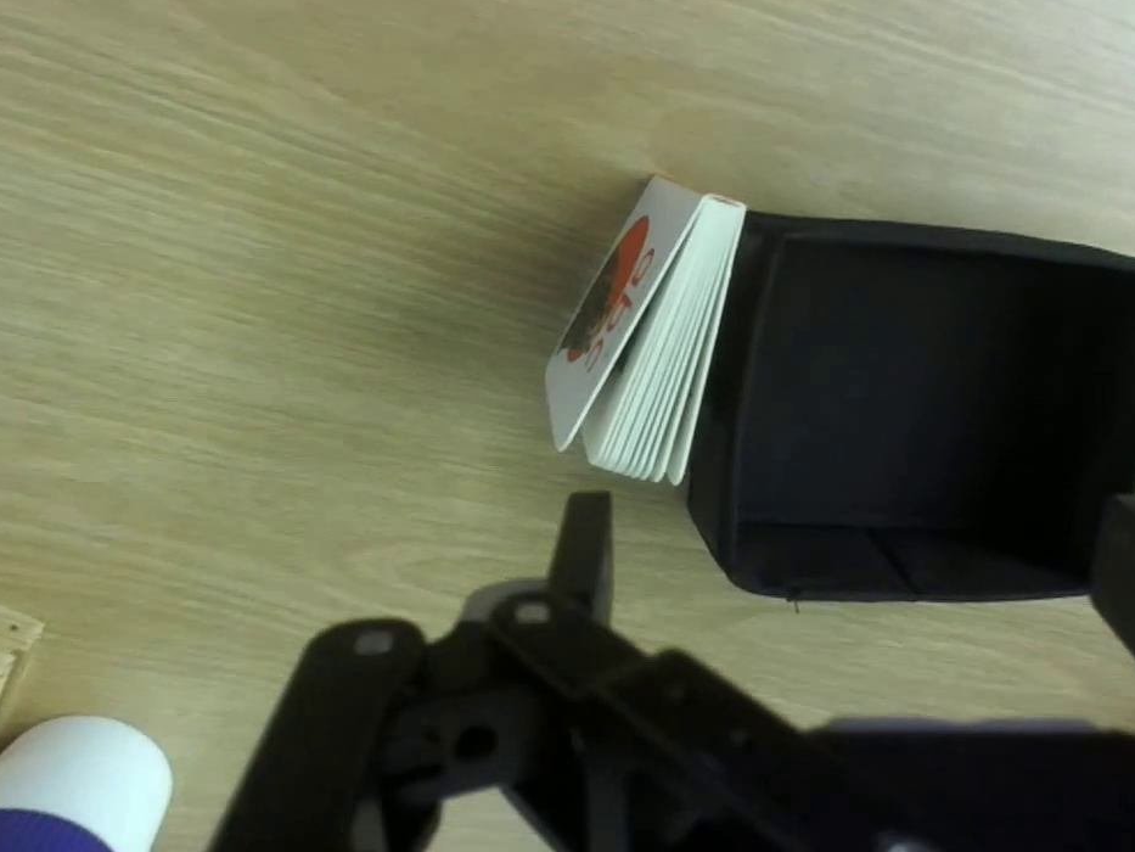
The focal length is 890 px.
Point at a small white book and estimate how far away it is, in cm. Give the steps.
Location: (630, 357)
Edges: (604, 469), (671, 181)
Size in the image = √((671 - 604)² + (469 - 181)²) = 296 px
Physical size ≈ 10.0 cm
Distance = focal length · physical size / size in the image = 890 · 10.0 / 296 = 30.1 cm
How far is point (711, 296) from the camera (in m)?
0.27
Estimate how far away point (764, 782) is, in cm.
7.9
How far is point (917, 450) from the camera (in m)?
0.40
